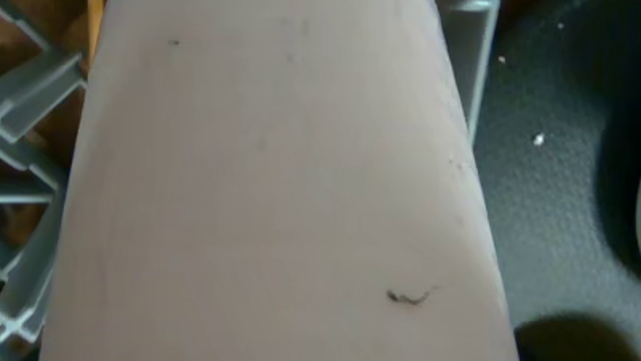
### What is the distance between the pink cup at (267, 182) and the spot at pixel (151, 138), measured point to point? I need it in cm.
1.8 centimeters.

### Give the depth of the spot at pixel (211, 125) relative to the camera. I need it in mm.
67 millimeters.

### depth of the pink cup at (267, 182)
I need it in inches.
2.5 inches.

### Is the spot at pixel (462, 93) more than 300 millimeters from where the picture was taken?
No.

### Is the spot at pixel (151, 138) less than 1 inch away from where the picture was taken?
No.

